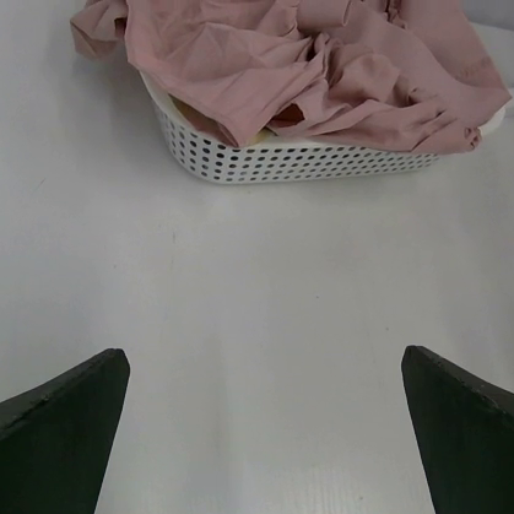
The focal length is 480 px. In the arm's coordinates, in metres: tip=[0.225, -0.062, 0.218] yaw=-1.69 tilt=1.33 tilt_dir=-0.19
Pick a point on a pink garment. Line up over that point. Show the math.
Pink garment: at (383, 74)
Where the gripper would land: (183, 437)
Gap right in the picture ~ 0.127 m
Gap up in the picture ~ 0.265 m
Picture right, in the arm's axes = (cos(yaw), sin(yaw)) = (cos(-1.69), sin(-1.69)) = (-0.119, -0.993)
Picture up, in the arm's axes = (-sin(yaw), cos(yaw)) = (0.993, -0.119)
Move = gap right * picture right + gap up * picture up = 0.127 * (-0.119, -0.993) + 0.265 * (0.993, -0.119) = (0.248, -0.158) m
Target = tip + move = (0.225, -0.062) + (0.248, -0.158) = (0.473, -0.220) m
Distance to move = sqrt(0.248**2 + (-0.158)**2) = 0.294 m
Lined up already (within 0.02 m)? 0.294 >= 0.02, so no
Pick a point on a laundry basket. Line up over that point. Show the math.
Laundry basket: at (274, 160)
Where the gripper would land: (183, 437)
Gap right in the picture ~ 0.054 m
Gap up in the picture ~ 0.214 m
Picture right, in the arm's axes = (cos(yaw), sin(yaw)) = (cos(-1.69), sin(-1.69)) = (-0.119, -0.993)
Picture up, in the arm's axes = (-sin(yaw), cos(yaw)) = (0.993, -0.119)
Move = gap right * picture right + gap up * picture up = 0.054 * (-0.119, -0.993) + 0.214 * (0.993, -0.119) = (0.206, -0.079) m
Target = tip + move = (0.225, -0.062) + (0.206, -0.079) = (0.431, -0.141) m
Distance to move = sqrt(0.206**2 + (-0.079)**2) = 0.221 m
Lined up already (within 0.02 m)? 0.221 >= 0.02, so no
